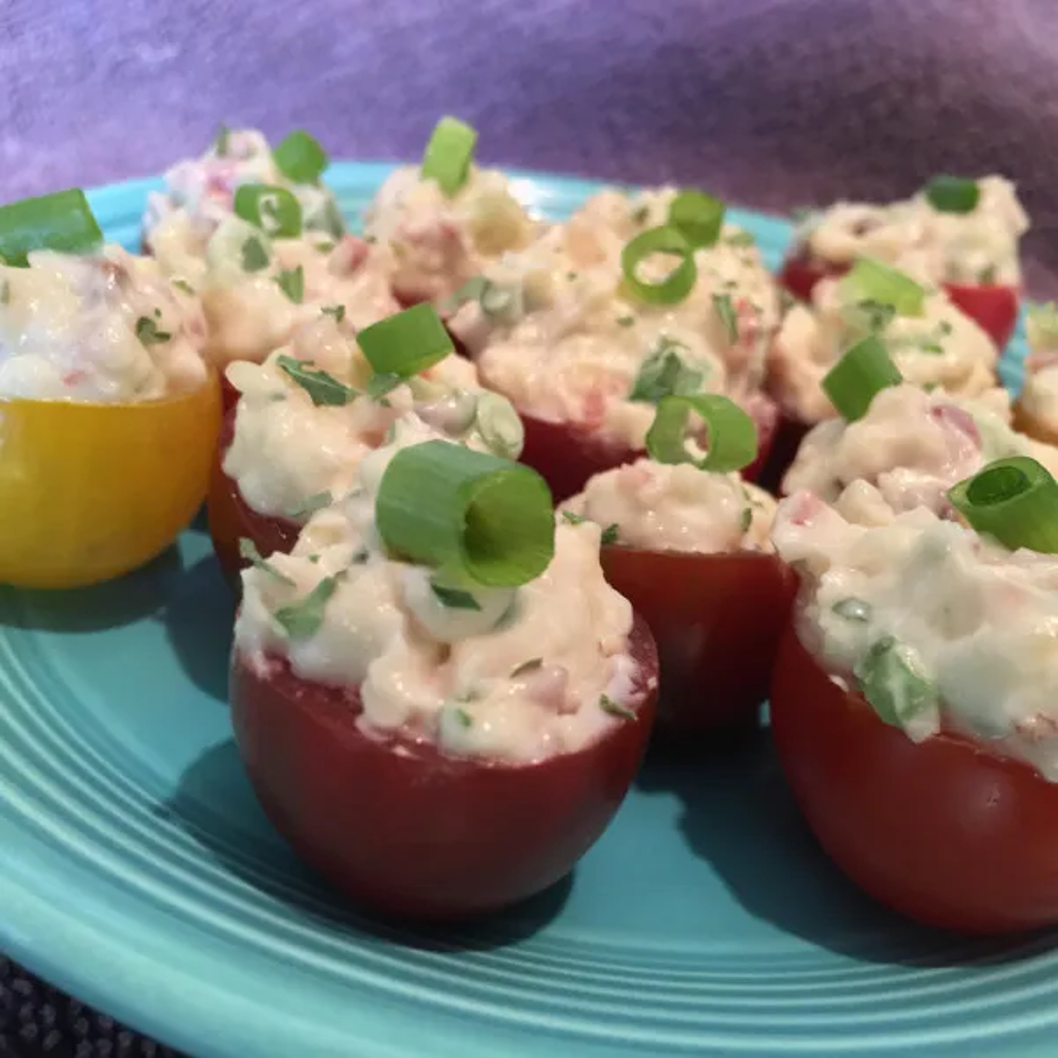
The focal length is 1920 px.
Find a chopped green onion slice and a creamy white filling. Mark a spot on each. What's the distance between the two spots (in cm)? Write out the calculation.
Chopped green onion slice: pixel (466, 514), depth ≈ 13.8 cm
Creamy white filling: pixel (439, 649), depth ≈ 14.2 cm
Offset across the image ≈ 1.0 cm
Depth offset = 14.2 - 13.8 = 0.4 cm
Total distance = sqrt(offset across the image^2 + depth offset^2) = sqrt(1.0^2 + 0.4^2) = 1.1 cm
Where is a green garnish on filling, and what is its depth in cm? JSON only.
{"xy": [318, 383], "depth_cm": 16.8}
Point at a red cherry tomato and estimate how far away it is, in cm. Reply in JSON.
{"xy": [425, 796], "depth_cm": 13.8}
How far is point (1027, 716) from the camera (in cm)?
14.1
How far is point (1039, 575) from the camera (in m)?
0.147
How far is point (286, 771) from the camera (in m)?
0.143
